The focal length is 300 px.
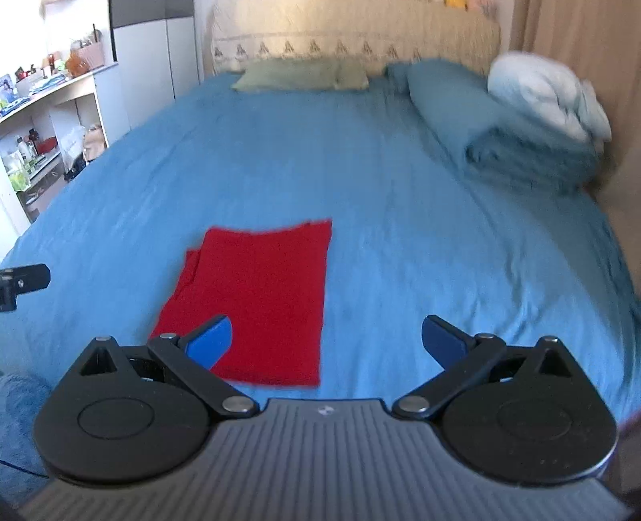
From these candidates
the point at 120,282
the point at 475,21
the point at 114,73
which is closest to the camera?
the point at 120,282

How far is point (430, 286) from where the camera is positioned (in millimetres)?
492

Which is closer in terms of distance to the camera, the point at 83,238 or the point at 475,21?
the point at 83,238

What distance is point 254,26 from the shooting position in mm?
1387

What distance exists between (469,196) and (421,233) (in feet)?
0.793

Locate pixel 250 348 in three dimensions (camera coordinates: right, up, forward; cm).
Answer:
(-10.3, -13.1, 38.4)

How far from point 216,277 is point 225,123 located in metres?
0.814

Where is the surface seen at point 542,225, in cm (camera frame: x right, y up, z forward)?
(58.3, 7.2, 64.5)

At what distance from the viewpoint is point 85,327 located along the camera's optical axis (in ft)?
1.189

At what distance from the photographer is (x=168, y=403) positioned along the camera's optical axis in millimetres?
52

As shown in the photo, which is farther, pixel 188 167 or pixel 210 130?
pixel 210 130

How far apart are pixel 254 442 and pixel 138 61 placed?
1606mm

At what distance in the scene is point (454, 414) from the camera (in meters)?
0.052

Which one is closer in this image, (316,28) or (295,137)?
(295,137)

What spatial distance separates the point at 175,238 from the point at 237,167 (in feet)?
1.015

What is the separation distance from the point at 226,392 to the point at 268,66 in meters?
1.827

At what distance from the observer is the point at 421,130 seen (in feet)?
3.397

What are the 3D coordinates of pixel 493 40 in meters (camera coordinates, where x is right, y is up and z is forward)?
(1.044, 1.320, 1.279)

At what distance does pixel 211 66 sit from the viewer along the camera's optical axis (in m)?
1.627

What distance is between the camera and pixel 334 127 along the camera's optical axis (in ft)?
3.367

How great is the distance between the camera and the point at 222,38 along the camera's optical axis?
143.4 cm

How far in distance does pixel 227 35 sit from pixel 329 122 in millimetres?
1117

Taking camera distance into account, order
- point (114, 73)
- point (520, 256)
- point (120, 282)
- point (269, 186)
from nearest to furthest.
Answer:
point (120, 282)
point (520, 256)
point (269, 186)
point (114, 73)
